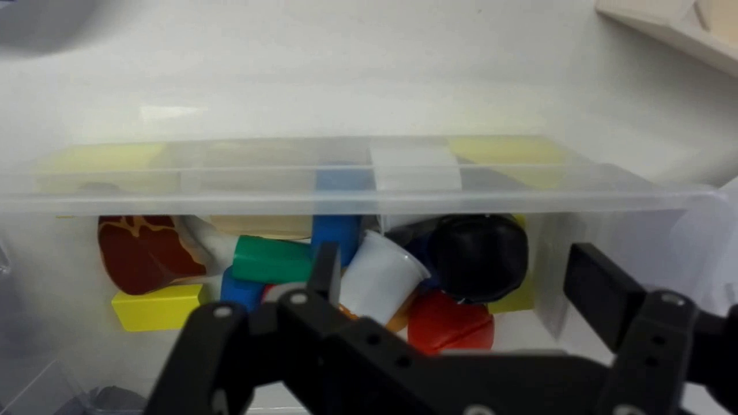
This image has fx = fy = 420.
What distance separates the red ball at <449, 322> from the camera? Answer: 0.272 meters
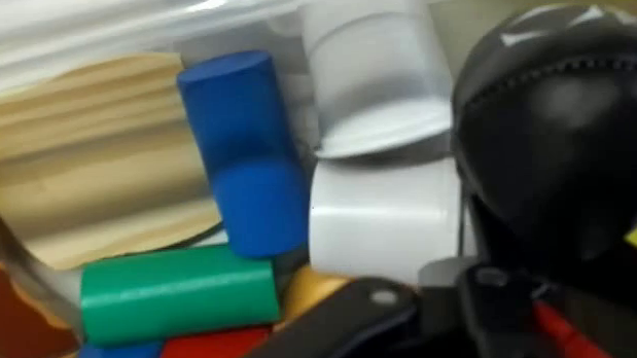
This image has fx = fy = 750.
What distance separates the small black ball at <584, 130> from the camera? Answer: 0.124 meters
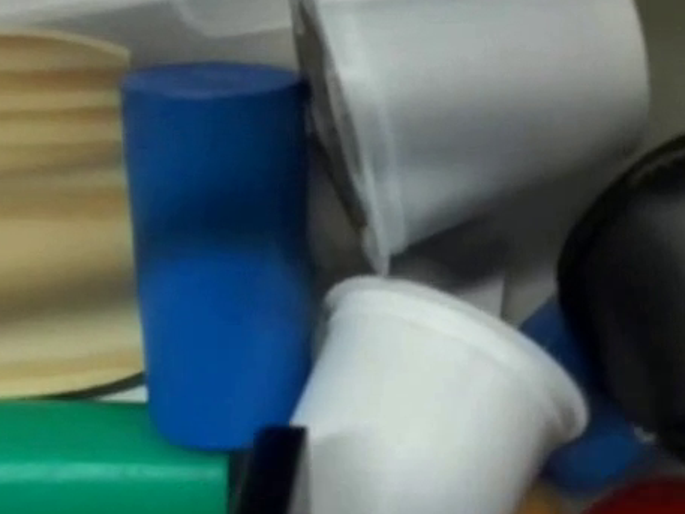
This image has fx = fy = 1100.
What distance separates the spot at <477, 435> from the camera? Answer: 0.165 meters
